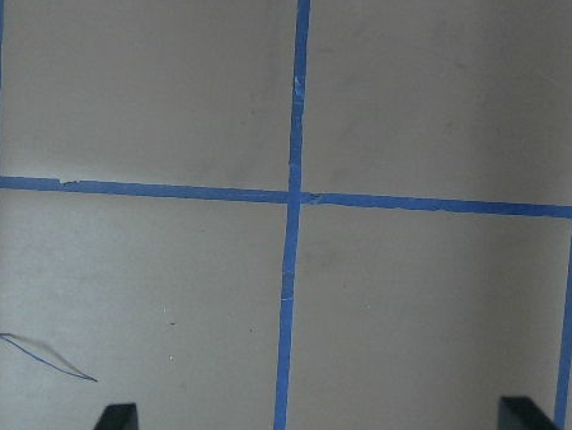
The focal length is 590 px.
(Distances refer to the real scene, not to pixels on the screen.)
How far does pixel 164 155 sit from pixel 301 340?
19.0cm

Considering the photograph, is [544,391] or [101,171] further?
[544,391]

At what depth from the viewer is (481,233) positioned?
496 mm

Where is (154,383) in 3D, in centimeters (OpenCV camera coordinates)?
(-11.0, 14.0, 49.3)

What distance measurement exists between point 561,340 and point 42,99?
473 mm

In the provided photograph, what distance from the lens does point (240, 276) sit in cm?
48.9

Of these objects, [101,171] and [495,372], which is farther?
[495,372]

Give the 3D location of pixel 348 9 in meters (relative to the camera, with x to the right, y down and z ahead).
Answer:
(0.051, -0.165, 0.474)

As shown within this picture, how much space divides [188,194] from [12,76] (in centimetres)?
16.9

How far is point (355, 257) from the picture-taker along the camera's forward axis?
1.616ft

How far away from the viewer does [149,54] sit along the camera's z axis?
46.9 centimetres

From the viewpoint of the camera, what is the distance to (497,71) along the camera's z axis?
1.591 feet

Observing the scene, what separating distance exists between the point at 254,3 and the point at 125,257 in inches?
9.10

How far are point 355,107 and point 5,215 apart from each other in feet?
0.98

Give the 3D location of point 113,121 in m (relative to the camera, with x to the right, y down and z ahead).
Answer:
(-0.139, -0.075, 0.472)

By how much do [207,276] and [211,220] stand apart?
4.6 centimetres

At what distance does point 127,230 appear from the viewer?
0.48m

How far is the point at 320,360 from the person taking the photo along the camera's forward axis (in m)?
0.50

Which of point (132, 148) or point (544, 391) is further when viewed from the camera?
point (544, 391)

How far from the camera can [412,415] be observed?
50.7 centimetres

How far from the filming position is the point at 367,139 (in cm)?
48.4
